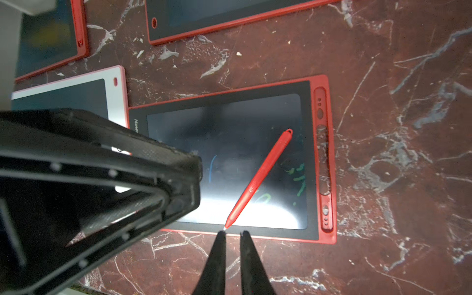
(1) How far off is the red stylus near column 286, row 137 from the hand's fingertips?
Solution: 9.8 cm
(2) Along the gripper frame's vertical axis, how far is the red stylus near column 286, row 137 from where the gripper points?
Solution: 2.4 cm up
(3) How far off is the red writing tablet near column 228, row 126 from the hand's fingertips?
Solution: 10.4 cm
